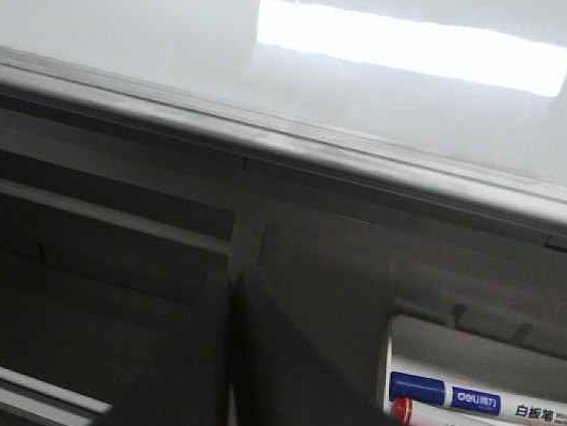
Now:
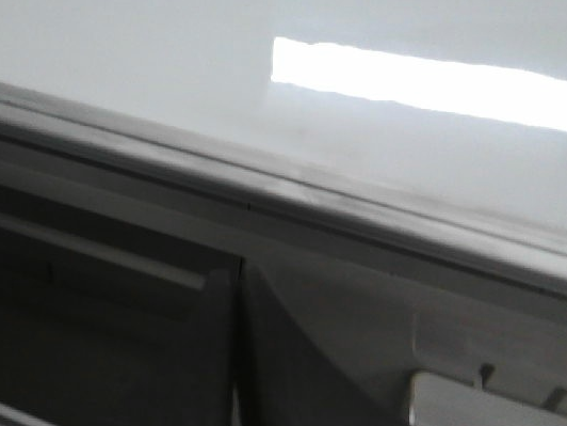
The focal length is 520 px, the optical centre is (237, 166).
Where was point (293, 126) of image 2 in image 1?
[281, 83]
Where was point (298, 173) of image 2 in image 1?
[286, 126]
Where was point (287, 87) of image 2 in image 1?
[274, 48]
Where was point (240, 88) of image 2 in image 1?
[230, 48]
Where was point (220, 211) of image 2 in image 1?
[213, 164]
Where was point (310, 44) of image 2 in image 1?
[296, 5]
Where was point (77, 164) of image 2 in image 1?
[77, 123]
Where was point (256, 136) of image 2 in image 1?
[246, 92]
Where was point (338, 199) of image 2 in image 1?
[323, 148]
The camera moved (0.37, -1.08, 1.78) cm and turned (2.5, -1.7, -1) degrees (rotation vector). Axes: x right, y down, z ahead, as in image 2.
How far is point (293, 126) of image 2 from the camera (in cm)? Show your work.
In image 1: (281, 83)
Lens distortion: small
Without the rotation = (281, 83) rotated by (-2.5, 1.7, 1) degrees = (298, 107)
Shift in y = 107 - 126 = -19 px
Pixels from centre = 107 - 166 = -59 px
Depth = (focal length · move down - pixels from centre · move ahead) / shift = (520 · (-1.08) - (-59) · 1.78) / (-19) = (-561.6 - (-105.02)) / (-19) = -456.58 / (-19) = 24.0 cm
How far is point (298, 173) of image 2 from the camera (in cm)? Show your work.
In image 1: (286, 126)
Lens distortion: small
Without the rotation = (286, 126) rotated by (-2.5, 1.7, 1) degrees = (302, 150)
Shift in y = 150 - 173 = -23 px
Pixels from centre = 150 - 166 = -16 px
Depth = (focal length · move down - pixels from centre · move ahead) / shift = (520 · (-1.08) - (-16) · 1.78) / (-23) = (-561.6 - (-28.48)) / (-23) = -533.12 / (-23) = 23.2 cm
